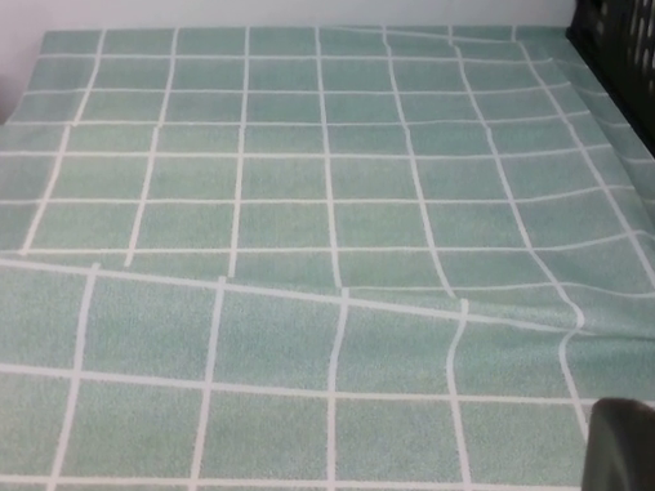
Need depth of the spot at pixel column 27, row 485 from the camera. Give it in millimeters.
about 271 mm
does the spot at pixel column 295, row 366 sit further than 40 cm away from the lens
nope
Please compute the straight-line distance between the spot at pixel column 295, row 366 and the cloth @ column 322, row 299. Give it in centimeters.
about 2.9 cm
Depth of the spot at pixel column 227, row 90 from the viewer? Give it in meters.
about 0.508 m
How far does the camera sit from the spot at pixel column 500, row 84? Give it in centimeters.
about 52.6 cm
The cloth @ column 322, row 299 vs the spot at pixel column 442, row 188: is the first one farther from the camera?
nope
